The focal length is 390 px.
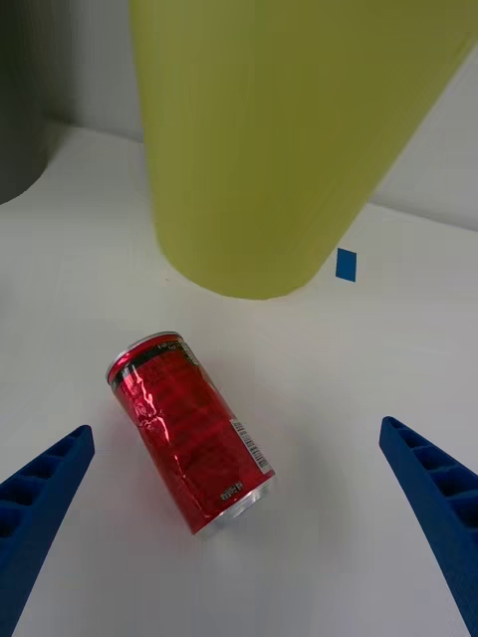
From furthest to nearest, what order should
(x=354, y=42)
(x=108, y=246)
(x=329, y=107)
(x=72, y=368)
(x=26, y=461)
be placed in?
(x=108, y=246) → (x=72, y=368) → (x=26, y=461) → (x=329, y=107) → (x=354, y=42)

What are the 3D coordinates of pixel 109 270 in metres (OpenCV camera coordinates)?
(-0.101, -0.039, 0.306)

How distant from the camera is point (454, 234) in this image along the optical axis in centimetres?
41.6

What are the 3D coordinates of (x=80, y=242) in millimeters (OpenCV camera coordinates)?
(-128, -63, 316)

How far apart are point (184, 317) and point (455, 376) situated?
220mm

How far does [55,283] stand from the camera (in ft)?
0.952

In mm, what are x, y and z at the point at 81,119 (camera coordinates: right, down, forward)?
(-163, -208, 402)

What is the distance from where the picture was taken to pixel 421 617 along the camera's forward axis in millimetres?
214

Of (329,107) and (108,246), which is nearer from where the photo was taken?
(329,107)

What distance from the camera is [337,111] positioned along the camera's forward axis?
0.580 ft

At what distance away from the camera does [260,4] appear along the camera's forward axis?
144 mm

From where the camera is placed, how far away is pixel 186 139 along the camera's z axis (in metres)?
0.211

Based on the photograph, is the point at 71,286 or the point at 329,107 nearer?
the point at 329,107

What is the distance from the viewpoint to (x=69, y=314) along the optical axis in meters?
0.278

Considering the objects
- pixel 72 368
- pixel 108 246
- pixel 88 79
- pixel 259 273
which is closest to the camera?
pixel 72 368

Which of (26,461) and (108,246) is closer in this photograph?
(26,461)

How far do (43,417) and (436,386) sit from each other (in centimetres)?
28.1

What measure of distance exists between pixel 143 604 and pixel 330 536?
0.108m

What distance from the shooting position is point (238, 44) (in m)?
0.158

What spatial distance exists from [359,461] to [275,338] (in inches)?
4.08

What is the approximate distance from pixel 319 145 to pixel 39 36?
311 mm

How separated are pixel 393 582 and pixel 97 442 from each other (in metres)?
0.190

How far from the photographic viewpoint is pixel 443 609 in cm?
21.8
